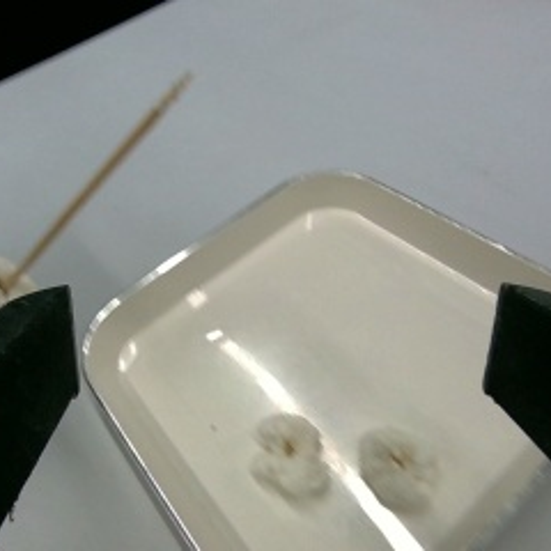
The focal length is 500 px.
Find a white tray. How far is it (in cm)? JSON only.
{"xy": [315, 315], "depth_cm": 20.5}
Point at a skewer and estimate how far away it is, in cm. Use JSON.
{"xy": [113, 161], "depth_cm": 30.6}
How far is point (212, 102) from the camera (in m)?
0.34
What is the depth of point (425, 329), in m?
0.19
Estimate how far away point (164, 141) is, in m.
0.32
